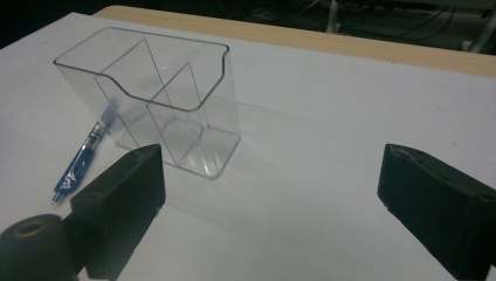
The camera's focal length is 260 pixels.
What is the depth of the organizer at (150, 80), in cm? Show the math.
Real size: about 13.9 cm
Edge pixels: (73, 89), (236, 114)
Apparent size = sqrt((236 - 73)^2 + (114 - 89)^2) = 165 px
Depth = focal length * real size / apparent size = 260 * 13.9 / 165 = 21.9 cm
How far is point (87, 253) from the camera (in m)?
0.062
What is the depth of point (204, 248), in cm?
19.4
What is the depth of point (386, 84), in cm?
29.8
